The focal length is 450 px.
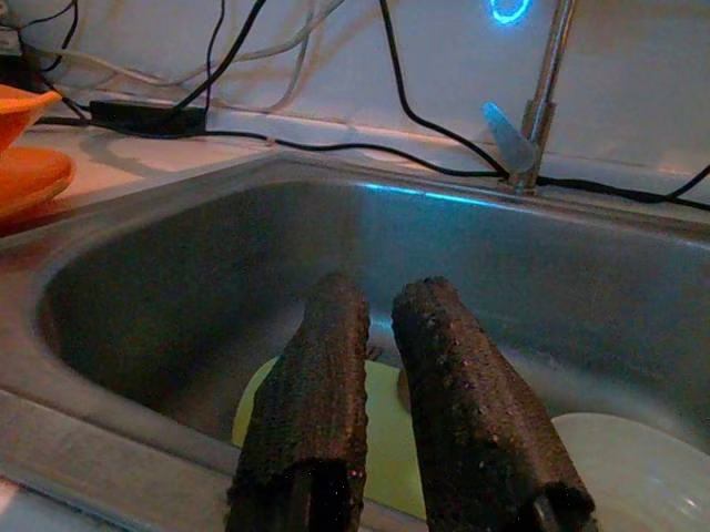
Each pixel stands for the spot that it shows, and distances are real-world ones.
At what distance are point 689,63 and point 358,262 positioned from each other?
1.197ft

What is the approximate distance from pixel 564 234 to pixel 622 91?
0.17m

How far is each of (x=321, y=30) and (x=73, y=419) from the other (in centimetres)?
49.2

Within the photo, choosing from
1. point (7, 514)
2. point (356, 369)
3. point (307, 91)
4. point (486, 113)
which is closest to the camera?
point (356, 369)

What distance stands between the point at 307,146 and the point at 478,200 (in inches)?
8.82

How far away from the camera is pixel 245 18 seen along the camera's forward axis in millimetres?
506

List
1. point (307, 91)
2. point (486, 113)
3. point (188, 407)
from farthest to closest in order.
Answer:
point (307, 91)
point (486, 113)
point (188, 407)

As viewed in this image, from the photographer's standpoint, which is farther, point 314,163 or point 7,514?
point 314,163

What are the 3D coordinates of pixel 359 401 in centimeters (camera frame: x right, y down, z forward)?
(0.1, 2.1, 6.6)

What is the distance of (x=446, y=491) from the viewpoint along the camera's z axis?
2.49 inches

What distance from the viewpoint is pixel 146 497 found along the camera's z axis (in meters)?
0.10

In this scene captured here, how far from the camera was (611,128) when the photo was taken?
1.479 ft

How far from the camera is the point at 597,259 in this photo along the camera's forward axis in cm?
39.6

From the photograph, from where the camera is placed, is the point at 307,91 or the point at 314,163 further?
the point at 307,91

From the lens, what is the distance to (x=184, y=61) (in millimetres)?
553

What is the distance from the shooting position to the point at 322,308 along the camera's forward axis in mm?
85

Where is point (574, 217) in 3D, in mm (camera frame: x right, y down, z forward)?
(199, -41, 399)

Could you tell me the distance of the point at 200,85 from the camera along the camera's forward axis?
50.2cm

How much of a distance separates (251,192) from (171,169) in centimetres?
8.3

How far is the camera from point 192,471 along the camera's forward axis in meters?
0.11

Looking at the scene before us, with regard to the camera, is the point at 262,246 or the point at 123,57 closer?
the point at 262,246

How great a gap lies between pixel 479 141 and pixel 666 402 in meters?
0.30

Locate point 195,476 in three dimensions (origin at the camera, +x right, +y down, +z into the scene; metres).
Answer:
(-0.039, 0.052, 0.107)
